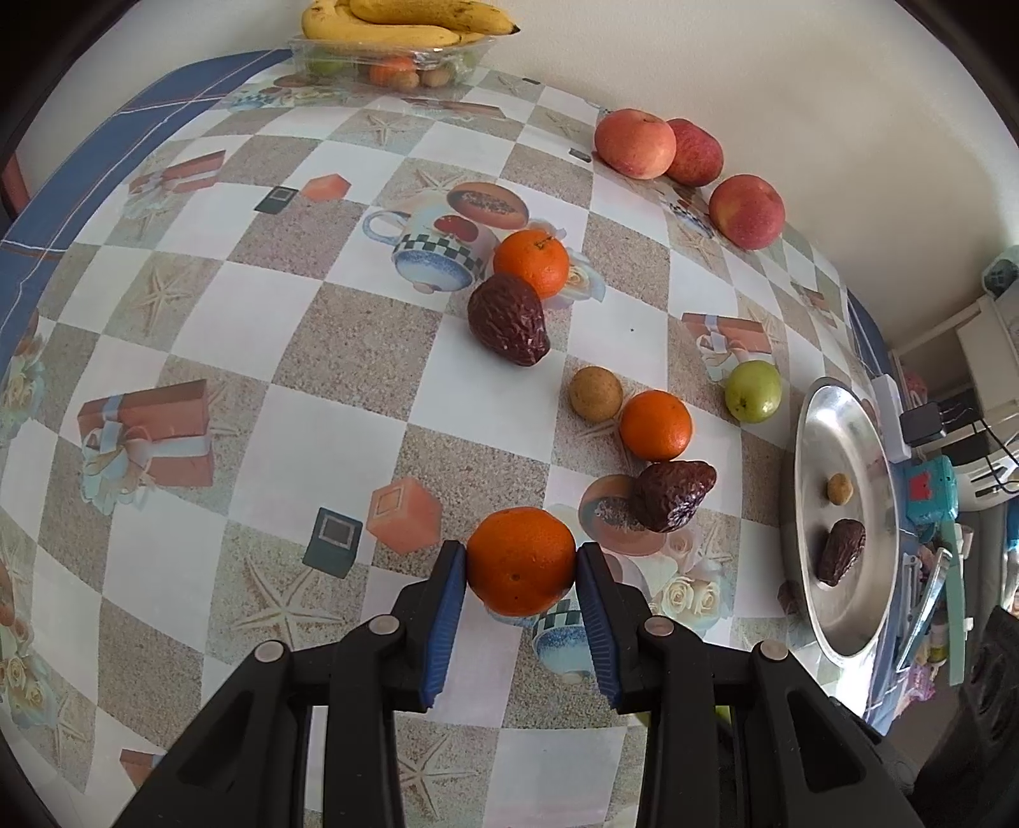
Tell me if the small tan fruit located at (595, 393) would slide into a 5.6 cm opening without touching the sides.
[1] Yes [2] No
[1] Yes
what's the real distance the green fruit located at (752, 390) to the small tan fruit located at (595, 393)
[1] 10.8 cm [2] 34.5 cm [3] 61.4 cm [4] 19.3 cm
[1] 10.8 cm
